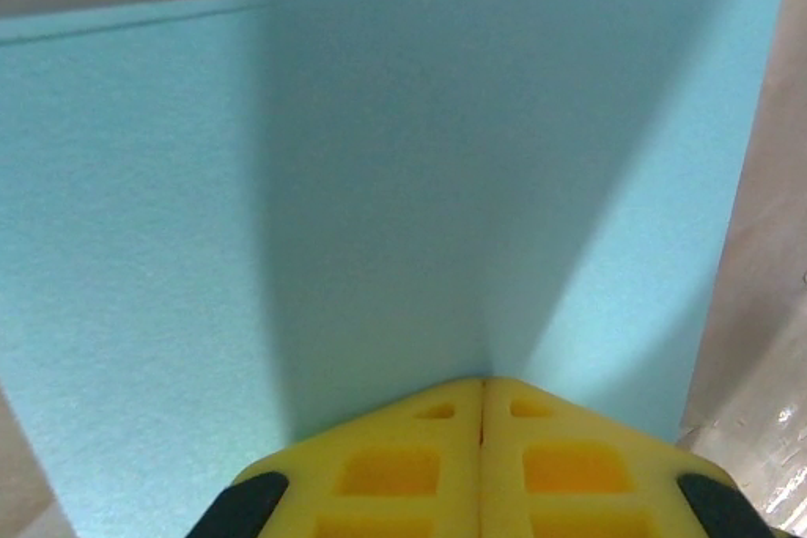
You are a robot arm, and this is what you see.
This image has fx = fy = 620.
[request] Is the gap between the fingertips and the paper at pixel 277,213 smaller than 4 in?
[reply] Yes.
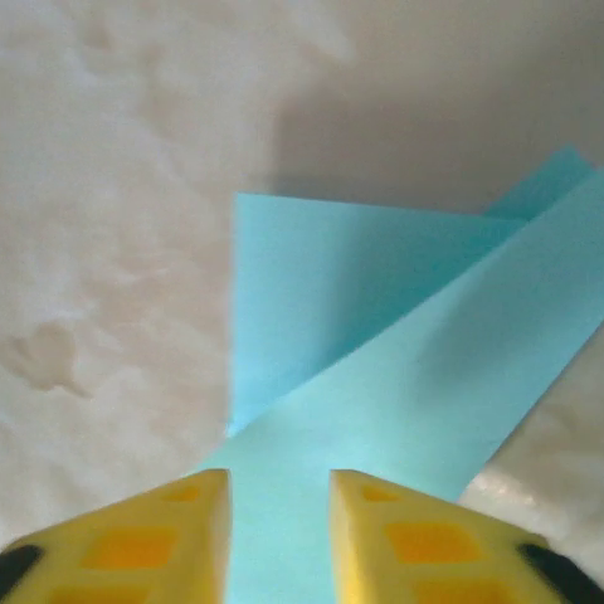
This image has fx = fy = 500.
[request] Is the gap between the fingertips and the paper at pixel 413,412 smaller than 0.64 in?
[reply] No.
